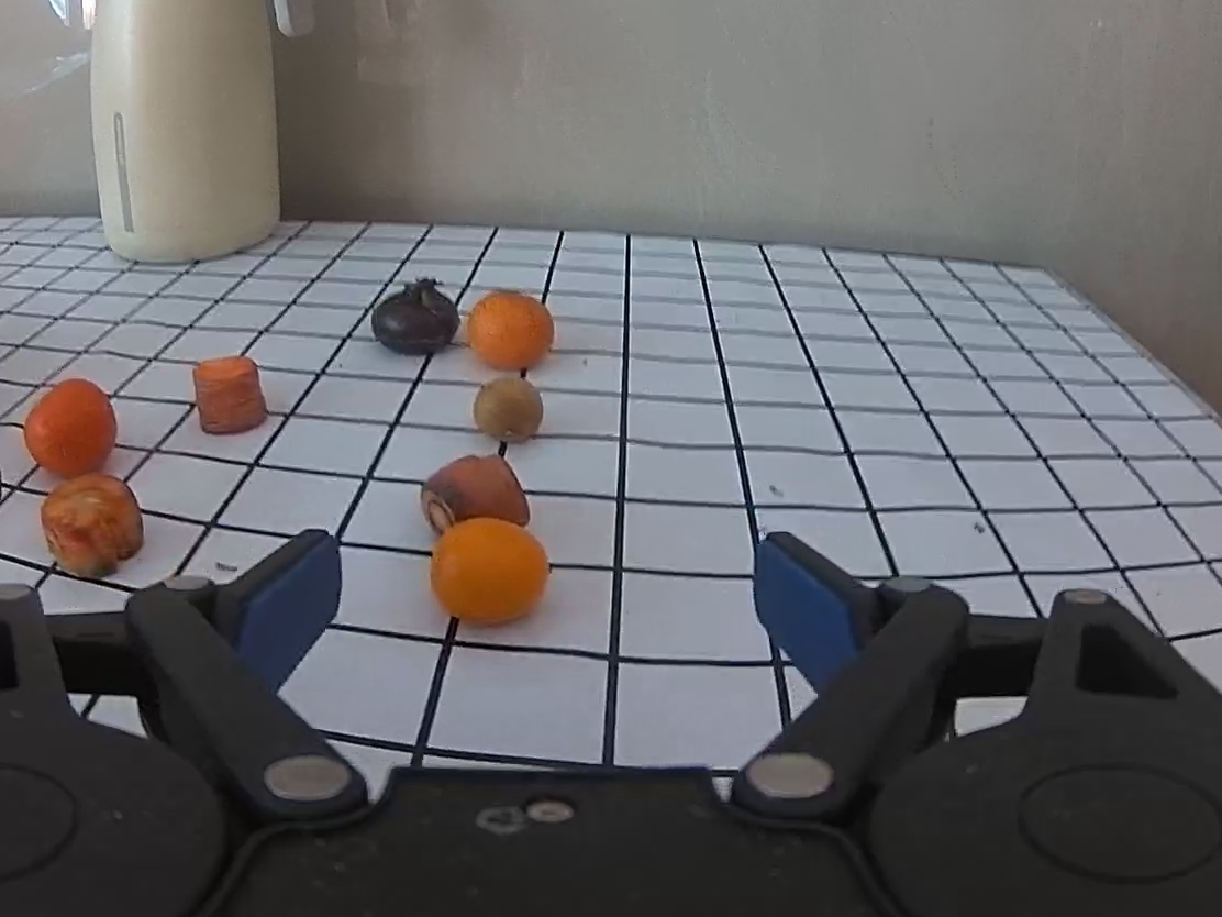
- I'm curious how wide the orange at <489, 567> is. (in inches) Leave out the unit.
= 1.3
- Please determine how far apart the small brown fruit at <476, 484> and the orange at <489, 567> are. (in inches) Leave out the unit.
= 1.5
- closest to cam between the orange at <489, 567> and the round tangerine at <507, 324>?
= orange
